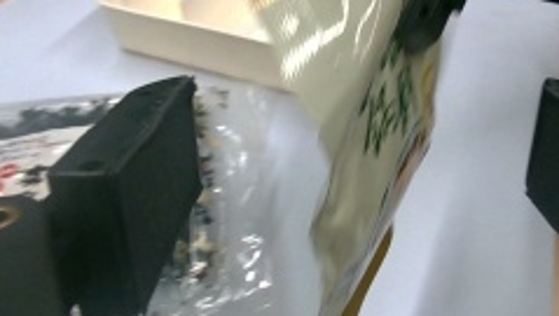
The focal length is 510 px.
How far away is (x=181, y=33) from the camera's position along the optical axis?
0.384 m

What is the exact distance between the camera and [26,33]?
464 millimetres

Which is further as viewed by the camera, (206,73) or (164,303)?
(206,73)

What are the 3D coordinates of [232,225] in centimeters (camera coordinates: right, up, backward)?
(-2.5, -3.8, -29.5)

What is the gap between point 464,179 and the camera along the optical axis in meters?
0.329

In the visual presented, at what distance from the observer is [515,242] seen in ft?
0.967

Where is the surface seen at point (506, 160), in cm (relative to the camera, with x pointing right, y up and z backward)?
(15.8, -0.2, -33.8)

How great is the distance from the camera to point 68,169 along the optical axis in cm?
7.6

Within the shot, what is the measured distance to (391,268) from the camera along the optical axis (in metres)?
0.288

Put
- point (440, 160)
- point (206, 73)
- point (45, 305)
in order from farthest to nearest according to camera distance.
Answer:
1. point (206, 73)
2. point (440, 160)
3. point (45, 305)

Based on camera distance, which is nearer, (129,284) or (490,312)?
(129,284)

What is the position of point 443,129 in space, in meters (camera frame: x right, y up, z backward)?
(0.120, 0.021, -0.361)

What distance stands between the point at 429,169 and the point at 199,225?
154 mm

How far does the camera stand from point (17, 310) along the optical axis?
0.059 meters

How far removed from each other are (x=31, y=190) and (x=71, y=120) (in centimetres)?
6.3

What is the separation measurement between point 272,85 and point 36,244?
329 mm

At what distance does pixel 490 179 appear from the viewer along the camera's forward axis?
32.8 cm

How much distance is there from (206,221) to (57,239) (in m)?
0.218

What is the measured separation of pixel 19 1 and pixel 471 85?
42.4cm

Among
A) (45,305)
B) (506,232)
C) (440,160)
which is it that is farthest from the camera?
(440,160)

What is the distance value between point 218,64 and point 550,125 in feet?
1.069

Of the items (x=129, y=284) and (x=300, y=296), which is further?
(x=300, y=296)

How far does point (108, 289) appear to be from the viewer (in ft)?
0.269
